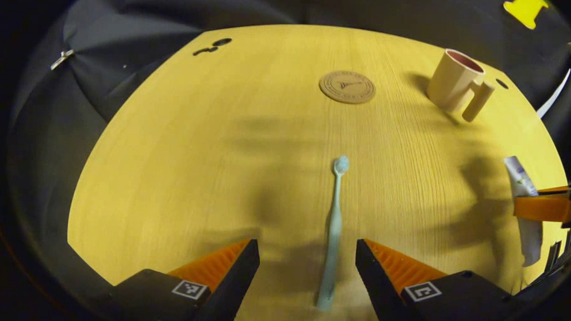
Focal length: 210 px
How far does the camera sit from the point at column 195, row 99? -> 12 inches.
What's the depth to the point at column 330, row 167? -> 9 inches.
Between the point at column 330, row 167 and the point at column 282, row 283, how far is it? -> 6 inches.
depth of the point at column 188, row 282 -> 3 inches.
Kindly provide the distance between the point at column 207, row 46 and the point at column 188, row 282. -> 22 inches.
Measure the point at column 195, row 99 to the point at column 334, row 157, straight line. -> 10 inches.
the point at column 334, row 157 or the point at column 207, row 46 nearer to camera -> The point at column 334, row 157.
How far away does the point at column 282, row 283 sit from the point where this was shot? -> 6 inches.
